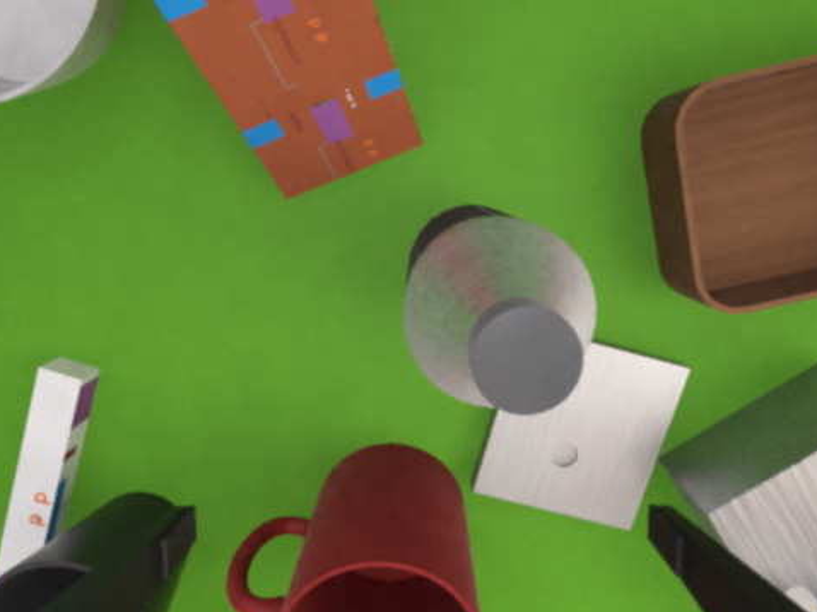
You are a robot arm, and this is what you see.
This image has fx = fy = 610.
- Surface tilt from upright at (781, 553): 90°
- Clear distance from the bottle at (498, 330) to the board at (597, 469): 0.008 m
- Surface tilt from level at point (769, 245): 0°
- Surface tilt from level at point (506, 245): 60°
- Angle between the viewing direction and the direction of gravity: 12°
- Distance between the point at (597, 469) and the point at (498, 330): 0.227 m
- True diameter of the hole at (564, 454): 0.016 m
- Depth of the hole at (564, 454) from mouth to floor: 0.004 m
